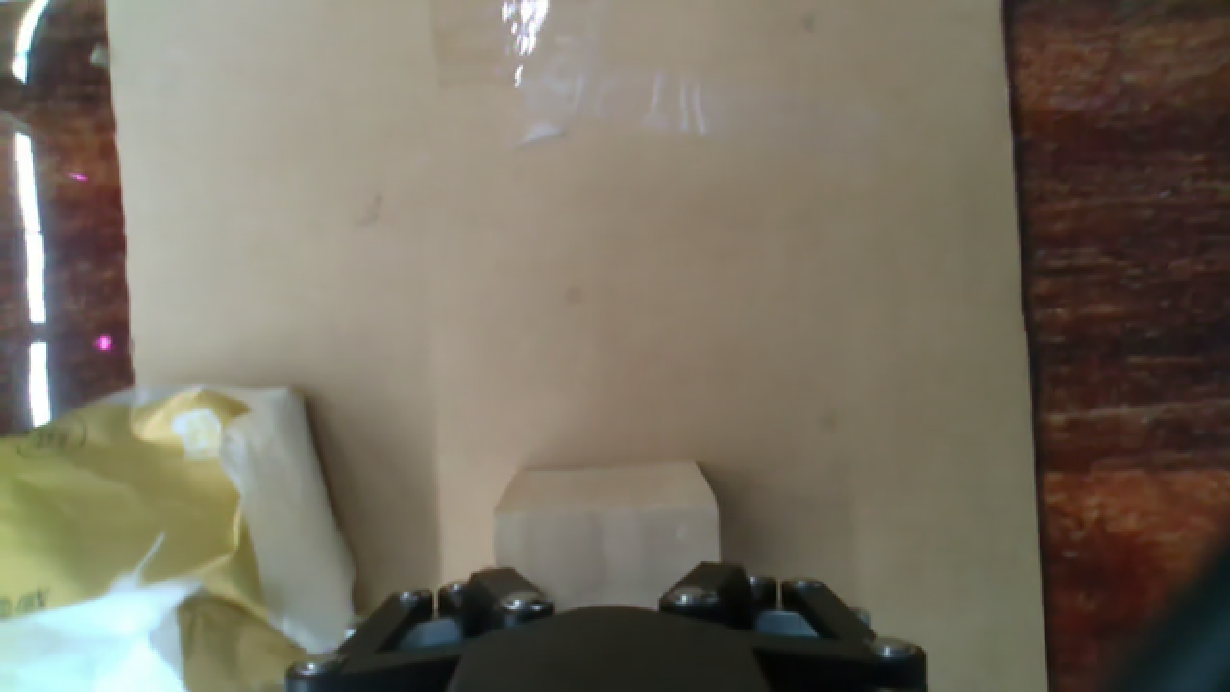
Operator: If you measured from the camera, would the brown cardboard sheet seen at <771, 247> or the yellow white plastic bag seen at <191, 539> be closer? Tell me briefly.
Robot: The yellow white plastic bag is closer.
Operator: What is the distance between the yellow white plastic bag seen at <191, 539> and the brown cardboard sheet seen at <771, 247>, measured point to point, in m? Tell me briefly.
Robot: Roughly 0.19 metres.
